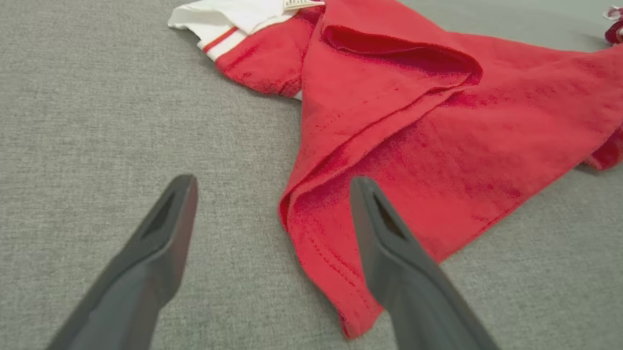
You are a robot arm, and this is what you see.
distance camera point (320, 202)

Point (320, 202) sits 188 mm from the camera.

Which sits further from the lens, point (561, 227) or point (203, 172)?

Ranking point (203, 172) and point (561, 227) by depth, the farther comes out as point (561, 227).

Is point (294, 208) less than 400 mm from the camera? Write 1 for yes and 0 for no.

1

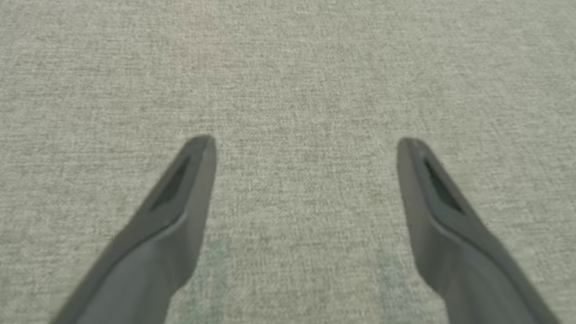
distance camera point (32, 205)

Point (32, 205) sits 130 mm from the camera.

Which sits further from the lens, point (133, 267) or point (306, 133)?

Ranking point (306, 133) and point (133, 267) by depth, the farther comes out as point (306, 133).

Is point (353, 205) less than 73 mm from the camera? Write 1 for yes and 0 for no.

0

